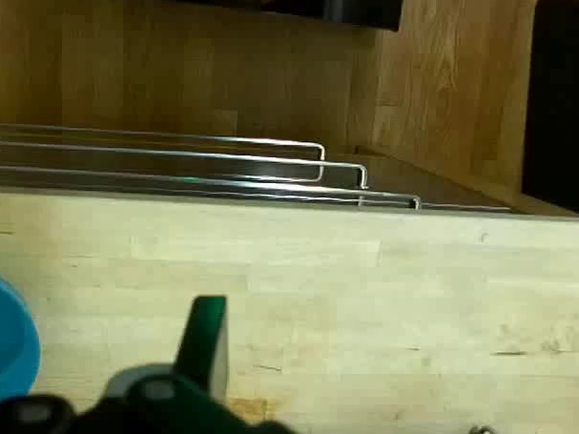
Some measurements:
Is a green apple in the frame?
No.
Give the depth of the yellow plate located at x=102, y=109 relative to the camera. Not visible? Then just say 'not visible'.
not visible
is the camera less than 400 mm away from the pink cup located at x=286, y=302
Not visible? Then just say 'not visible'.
not visible
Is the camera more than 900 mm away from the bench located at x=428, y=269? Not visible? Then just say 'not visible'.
No.
